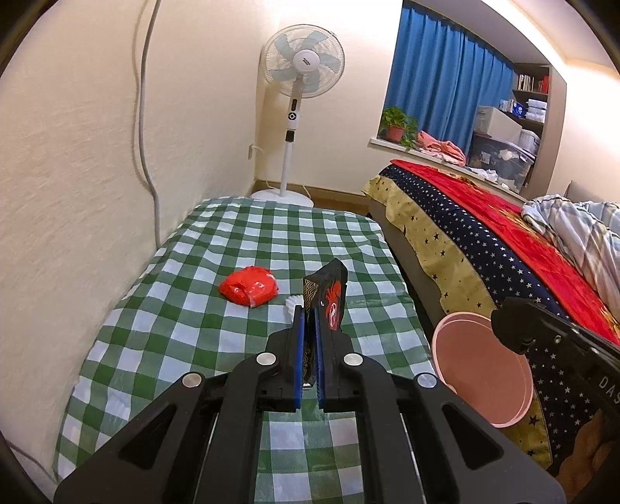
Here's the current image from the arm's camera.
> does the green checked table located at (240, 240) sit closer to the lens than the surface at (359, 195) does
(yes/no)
Yes.
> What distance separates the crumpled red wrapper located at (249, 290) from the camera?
Approx. 0.320 metres.
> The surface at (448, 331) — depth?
Approx. 0.382 metres.
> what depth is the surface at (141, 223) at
Approx. 0.326 metres.
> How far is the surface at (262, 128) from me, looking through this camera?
Approx. 1.381 metres.
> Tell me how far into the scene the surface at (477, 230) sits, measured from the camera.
Approx. 0.495 metres.
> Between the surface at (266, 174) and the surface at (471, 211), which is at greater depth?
The surface at (266, 174).
